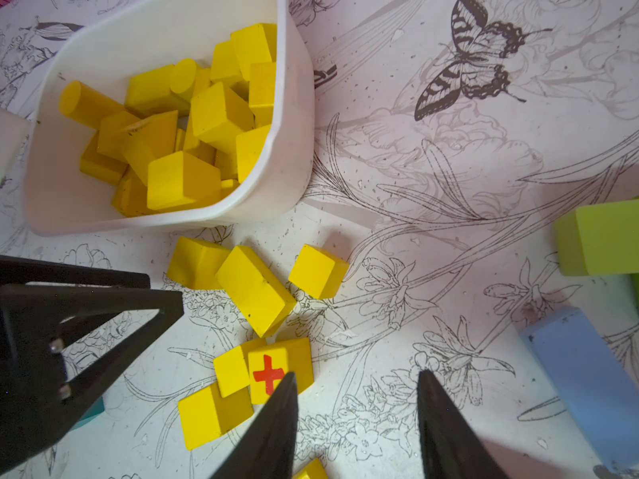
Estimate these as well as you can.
Prompt: Would denying that the cross cube at pixel column 268, row 371 is to the right of the blue block at pixel column 594, row 385 be a mistake?
A) yes
B) no
Response: B

Prompt: If the aim is to nudge the blue block at pixel column 594, row 385 so it ends up further from the cross cube at pixel column 268, row 371, should the gripper contact the blue block at pixel column 594, row 385 on its left or right side from the camera's perspective?
A) left
B) right
Response: A

